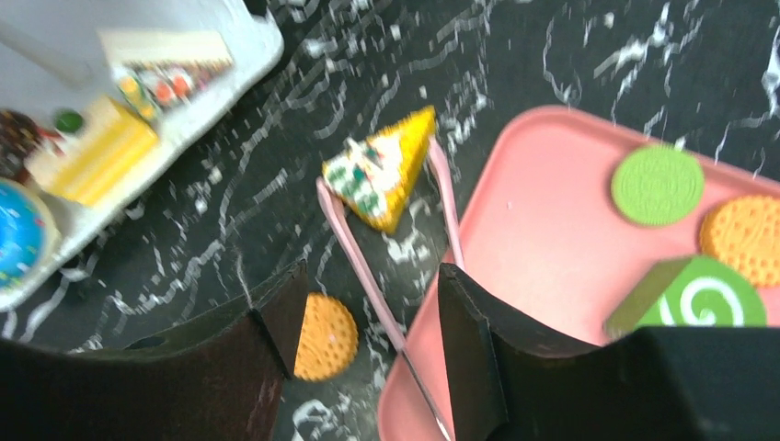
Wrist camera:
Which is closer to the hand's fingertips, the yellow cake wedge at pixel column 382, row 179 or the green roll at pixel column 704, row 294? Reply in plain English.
The yellow cake wedge.
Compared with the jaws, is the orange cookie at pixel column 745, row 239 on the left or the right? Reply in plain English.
My answer: right.
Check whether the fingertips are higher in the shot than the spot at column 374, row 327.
Yes.
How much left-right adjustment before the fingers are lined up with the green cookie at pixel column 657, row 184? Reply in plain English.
15.2 cm right, more or less.
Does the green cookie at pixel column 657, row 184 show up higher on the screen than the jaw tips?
Yes.
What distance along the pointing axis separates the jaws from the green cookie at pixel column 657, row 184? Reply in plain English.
Something like 6.9 cm.
